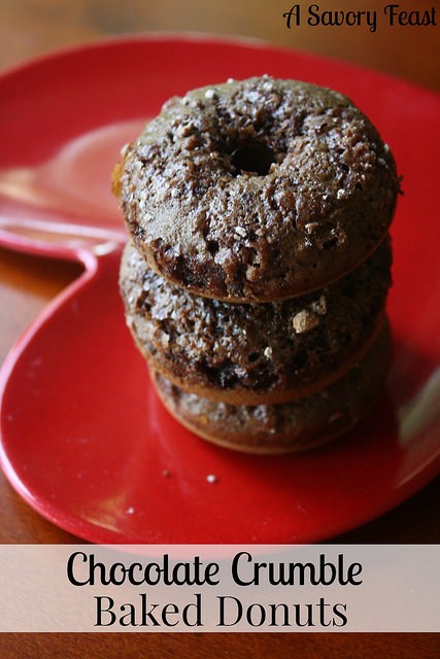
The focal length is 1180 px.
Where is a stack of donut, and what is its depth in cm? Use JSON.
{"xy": [259, 262], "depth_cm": 32.2}
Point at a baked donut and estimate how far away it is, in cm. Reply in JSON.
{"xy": [258, 189], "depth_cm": 32.8}
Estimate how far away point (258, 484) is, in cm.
37.8
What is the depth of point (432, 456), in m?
0.367
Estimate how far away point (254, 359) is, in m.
0.351
